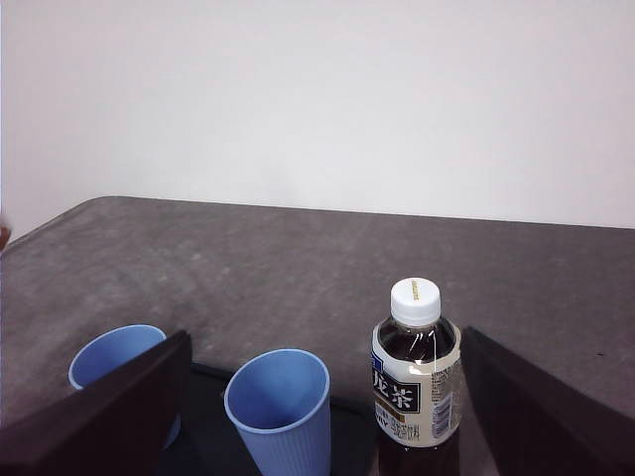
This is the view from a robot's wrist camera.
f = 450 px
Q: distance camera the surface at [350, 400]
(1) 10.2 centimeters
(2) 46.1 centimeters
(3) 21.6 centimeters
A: 2
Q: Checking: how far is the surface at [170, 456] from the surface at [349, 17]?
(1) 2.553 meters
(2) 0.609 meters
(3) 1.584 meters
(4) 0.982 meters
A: 2
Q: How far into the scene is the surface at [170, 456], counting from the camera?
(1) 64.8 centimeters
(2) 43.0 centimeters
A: 2
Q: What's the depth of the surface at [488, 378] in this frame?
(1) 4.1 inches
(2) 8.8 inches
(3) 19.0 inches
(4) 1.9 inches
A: 1
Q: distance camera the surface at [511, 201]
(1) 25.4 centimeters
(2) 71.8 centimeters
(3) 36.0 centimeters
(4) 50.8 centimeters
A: 2
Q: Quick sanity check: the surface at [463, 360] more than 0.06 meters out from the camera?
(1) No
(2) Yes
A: 2
